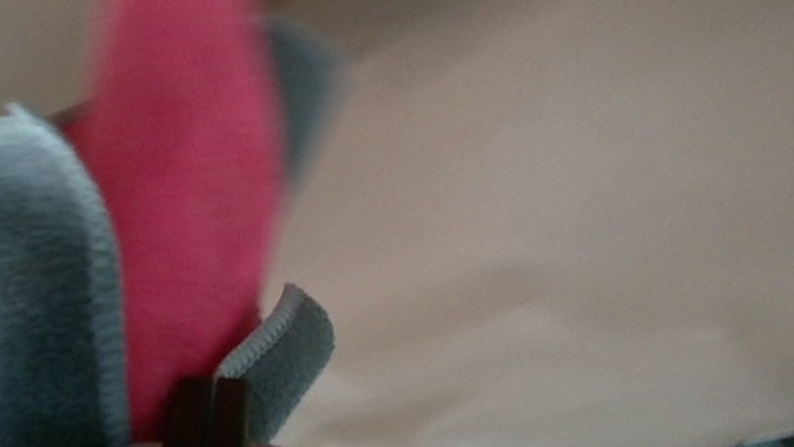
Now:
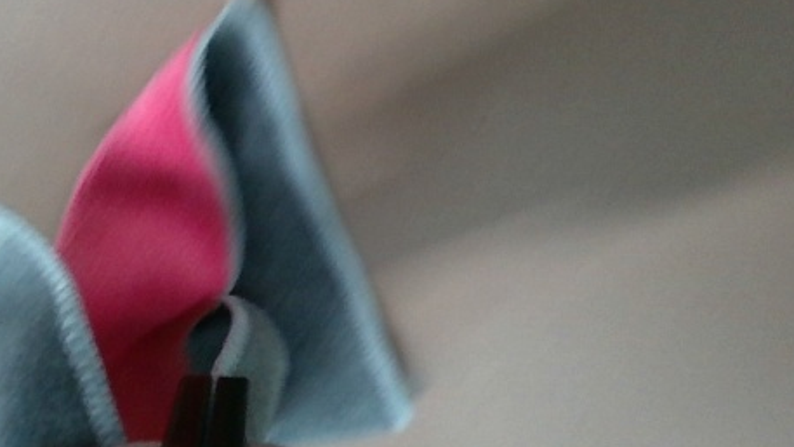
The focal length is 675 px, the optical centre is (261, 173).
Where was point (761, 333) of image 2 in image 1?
[539, 7]
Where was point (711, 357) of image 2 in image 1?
[510, 34]
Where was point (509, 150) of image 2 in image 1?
out of view
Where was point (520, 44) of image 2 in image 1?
out of view
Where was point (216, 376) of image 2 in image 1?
on the gripper
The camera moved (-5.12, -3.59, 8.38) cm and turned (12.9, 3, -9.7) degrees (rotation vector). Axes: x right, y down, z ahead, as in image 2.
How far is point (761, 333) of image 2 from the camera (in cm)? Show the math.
In image 1: (539, 7)
Lens distortion: small
Corrected for the turn = (539, 7) rotated by (-12.9, -3, 9.7) degrees = (503, 207)
Shift in x = 503 - 761 = -258 px
Pixels from centre = 503 - 261 = 242 px
Depth = (focal length · move right - pixels from centre · move ahead) / shift = (675 · (-5.12) - 242 · 8.38) / (-258) = (-3456 - 2027.96) / (-258) = -5483.96 / (-258) = 21.3 cm
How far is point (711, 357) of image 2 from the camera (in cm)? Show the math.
In image 1: (510, 34)
Lens distortion: small
Corrected for the turn = (510, 34) rotated by (-12.9, -3, 9.7) degrees = (474, 228)
Shift in x = 474 - 711 = -237 px
Pixels from centre = 474 - 261 = 213 px
Depth = (focal length · move right - pixels from centre · move ahead) / shift = (675 · (-5.12) - 213 · 8.38) / (-237) = (-3456 - 1784.94) / (-237) = -5240.94 / (-237) = 22.1 cm
